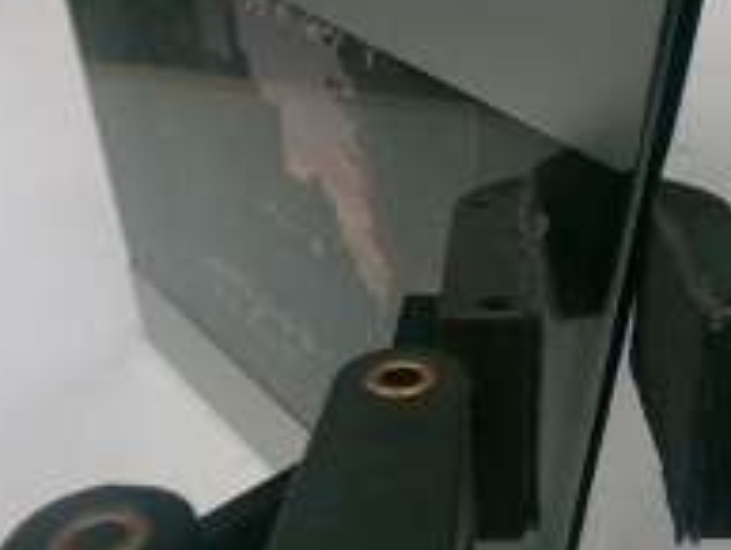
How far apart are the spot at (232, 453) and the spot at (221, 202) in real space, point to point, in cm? They're about 7.3 centimeters apart.
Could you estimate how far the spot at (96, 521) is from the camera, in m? It's about 0.067 meters away.
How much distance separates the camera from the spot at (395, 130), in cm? 13.2 centimeters, roughly.
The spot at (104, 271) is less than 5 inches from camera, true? Nope.
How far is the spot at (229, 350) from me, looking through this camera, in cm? The depth is 22.3 centimeters.
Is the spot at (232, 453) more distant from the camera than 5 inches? Yep.
